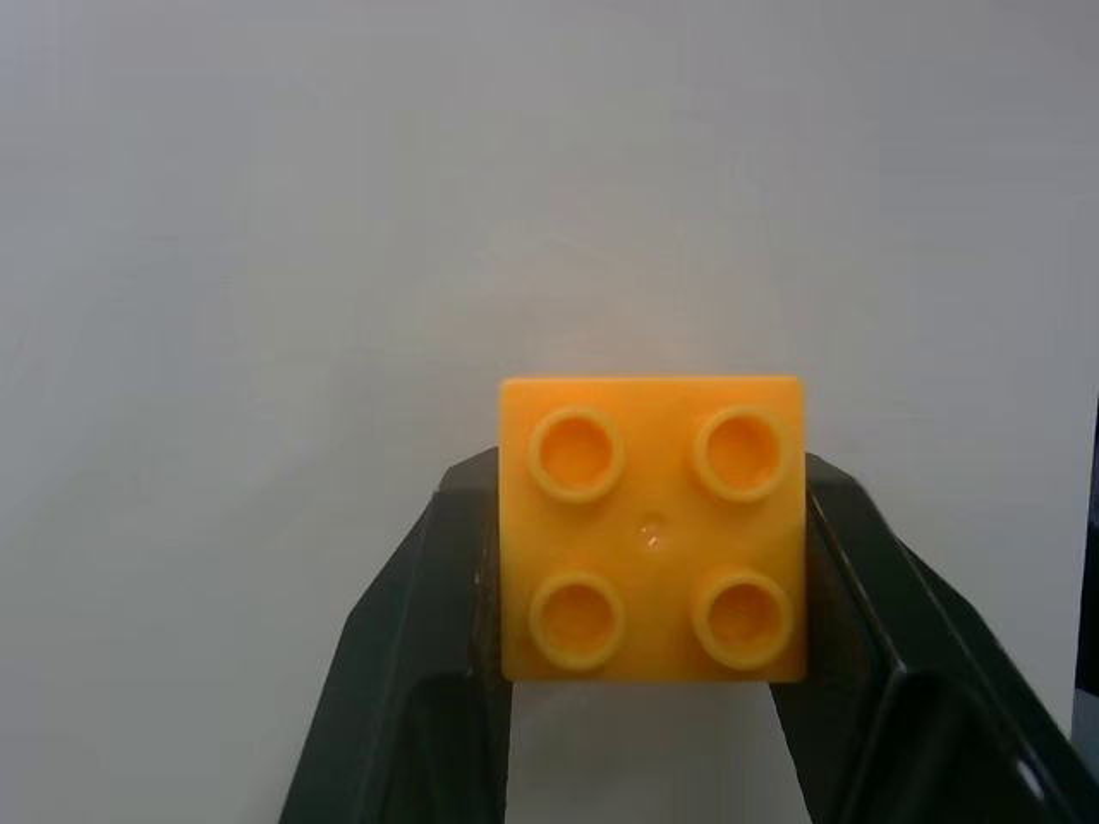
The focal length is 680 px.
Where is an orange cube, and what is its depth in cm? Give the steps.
Position in the image: (653, 526)
Edges: (500, 529), (806, 529)
Apparent size = 806 − 500 = 306 px
True size ≈ 3.3 cm
Distance from the camera = focal length × true size / apparent size = 680 × 3.3 / 306 = 7.3 cm
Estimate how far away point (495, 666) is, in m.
0.068
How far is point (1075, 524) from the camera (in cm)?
10.4
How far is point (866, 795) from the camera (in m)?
0.064
